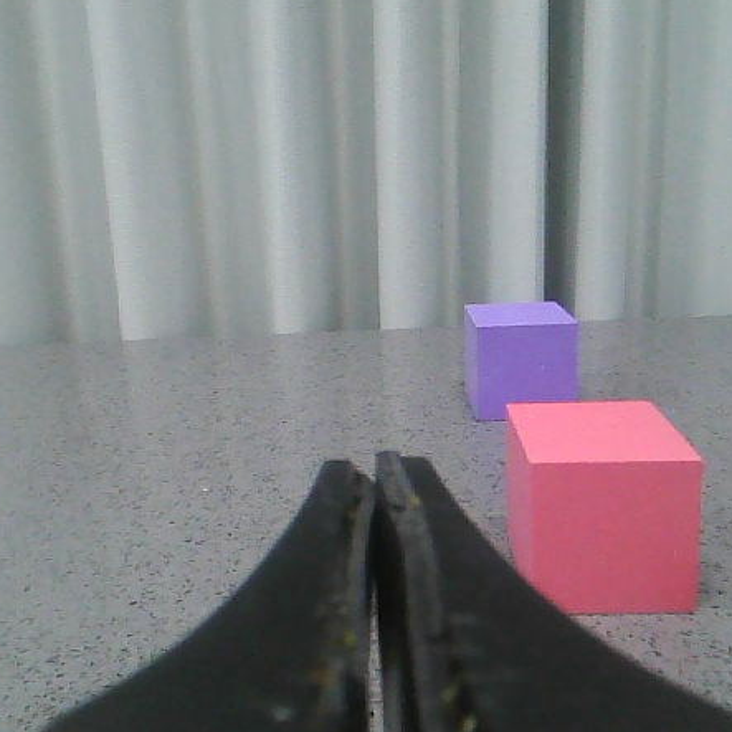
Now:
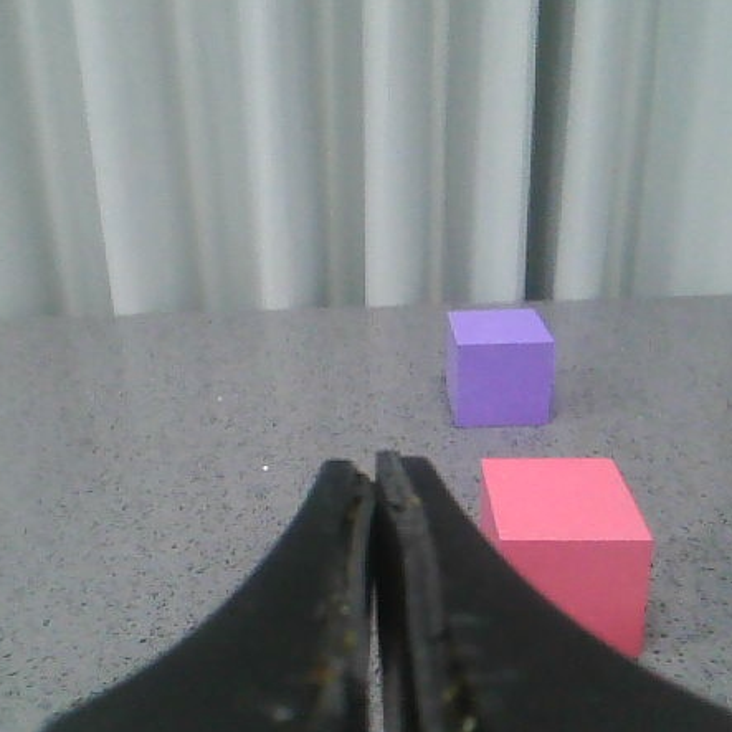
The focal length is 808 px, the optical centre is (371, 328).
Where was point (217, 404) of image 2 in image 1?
[224, 406]
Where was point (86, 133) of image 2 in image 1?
[99, 155]
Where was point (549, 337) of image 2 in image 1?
[574, 321]
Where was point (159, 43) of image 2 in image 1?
[173, 67]
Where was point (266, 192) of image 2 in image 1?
[278, 211]
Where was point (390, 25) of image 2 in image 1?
[401, 43]
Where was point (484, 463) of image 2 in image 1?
[511, 409]
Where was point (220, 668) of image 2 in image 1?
on the gripper
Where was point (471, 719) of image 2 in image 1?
on the gripper
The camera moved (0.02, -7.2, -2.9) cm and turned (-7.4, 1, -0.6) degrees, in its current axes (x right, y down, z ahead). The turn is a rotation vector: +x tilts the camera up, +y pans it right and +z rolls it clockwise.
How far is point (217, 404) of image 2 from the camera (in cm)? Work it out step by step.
Match in image 1: (224, 406)
Lens distortion: small
Without the rotation = (224, 406) rotated by (7.4, -1, 0.6) degrees = (210, 300)
Shift in y = 300 − 404 = -104 px
Pixels from centre = 300 − 328 = -28 px
Depth = (focal length × move down − pixels from centre × move ahead) / shift = (808 × (-7.2) − (-28) × (-2.9)) / (-104) = (-5817.6 − 81.2) / (-104) = -5898.8 / (-104) = 56.7 cm
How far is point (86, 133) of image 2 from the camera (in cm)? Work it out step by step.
Match in image 1: (99, 155)
Lens distortion: small
Without the rotation = (99, 155) rotated by (7.4, -1, 0.6) degrees = (75, 38)
Shift in y = 38 − 133 = -95 px
Pixels from centre = 38 − 328 = -290 px
Depth = (focal length × move down − pixels from centre × move ahead) / shift = (808 × (-7.2) − (-290) × (-2.9)) / (-95) = (-5817.6 − 841) / (-95) = -6658.6 / (-95) = 70.1 cm
